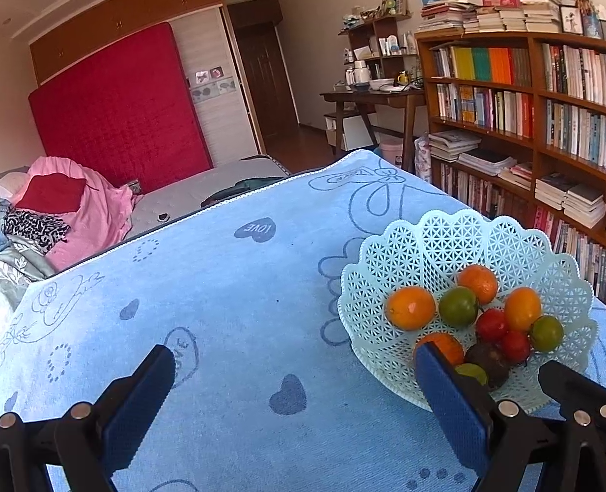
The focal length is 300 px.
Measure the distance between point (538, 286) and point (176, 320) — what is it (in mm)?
388

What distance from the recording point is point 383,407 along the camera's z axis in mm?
199

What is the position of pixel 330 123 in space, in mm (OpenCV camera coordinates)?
(302, -1317, 3058)

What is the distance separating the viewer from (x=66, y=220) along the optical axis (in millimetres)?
1160

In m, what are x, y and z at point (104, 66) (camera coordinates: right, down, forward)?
(-2.020, -1.905, 2.216)

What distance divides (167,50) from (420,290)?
10.718 feet

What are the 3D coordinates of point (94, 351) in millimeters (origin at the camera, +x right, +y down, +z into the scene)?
(-256, 127, 291)

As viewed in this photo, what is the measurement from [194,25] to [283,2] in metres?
2.087

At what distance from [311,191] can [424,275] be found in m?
0.291

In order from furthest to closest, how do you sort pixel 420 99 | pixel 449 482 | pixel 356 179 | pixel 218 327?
pixel 420 99
pixel 356 179
pixel 218 327
pixel 449 482

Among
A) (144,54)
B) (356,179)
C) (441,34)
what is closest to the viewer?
(356,179)

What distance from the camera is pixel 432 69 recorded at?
1.524 metres

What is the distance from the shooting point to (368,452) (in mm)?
173

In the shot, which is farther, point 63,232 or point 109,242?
point 109,242

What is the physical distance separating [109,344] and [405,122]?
1.889 metres

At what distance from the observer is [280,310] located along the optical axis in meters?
0.308

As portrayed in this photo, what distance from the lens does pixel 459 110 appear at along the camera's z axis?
1.490 metres

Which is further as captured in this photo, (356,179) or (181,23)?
(181,23)

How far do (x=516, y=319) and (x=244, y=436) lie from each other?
9.37 inches

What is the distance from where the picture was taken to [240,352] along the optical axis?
27.2cm

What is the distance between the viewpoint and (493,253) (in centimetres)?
26.8

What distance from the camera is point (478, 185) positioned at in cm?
156.1

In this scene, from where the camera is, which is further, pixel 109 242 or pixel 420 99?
pixel 420 99
